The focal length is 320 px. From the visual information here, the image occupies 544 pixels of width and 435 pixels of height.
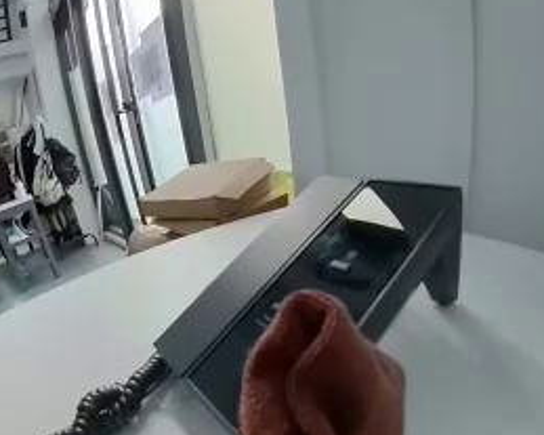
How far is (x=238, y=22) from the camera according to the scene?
4.086 feet

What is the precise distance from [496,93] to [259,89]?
0.977 metres

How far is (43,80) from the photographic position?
322.4 cm

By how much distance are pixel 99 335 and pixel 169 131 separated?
68.28 inches

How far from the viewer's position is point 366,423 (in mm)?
86

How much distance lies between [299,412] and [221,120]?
153.2 centimetres

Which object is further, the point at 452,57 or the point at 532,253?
the point at 452,57

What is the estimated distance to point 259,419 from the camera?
0.085 meters

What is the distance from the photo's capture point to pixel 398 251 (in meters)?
0.164

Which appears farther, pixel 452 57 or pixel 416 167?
pixel 416 167

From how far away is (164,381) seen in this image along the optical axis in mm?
194

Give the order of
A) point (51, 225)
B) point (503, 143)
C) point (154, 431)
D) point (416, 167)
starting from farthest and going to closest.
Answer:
1. point (51, 225)
2. point (416, 167)
3. point (503, 143)
4. point (154, 431)

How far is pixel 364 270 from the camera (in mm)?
163

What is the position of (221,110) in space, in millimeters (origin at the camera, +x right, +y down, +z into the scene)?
(-229, -499, 1490)

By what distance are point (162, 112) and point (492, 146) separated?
69.25 inches

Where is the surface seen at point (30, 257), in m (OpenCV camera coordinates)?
(-2.593, 0.298, 2.944)

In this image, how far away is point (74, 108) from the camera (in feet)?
11.041

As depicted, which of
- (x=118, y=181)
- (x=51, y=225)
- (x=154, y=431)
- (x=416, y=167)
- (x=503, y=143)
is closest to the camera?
(x=154, y=431)

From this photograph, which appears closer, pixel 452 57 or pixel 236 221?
pixel 452 57

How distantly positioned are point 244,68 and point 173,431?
1.356 meters

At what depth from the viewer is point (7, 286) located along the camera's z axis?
8.902 ft

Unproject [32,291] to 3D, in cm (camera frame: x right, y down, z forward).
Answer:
(-223.6, 56.7, 249.8)

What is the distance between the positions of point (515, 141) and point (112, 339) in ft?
1.869
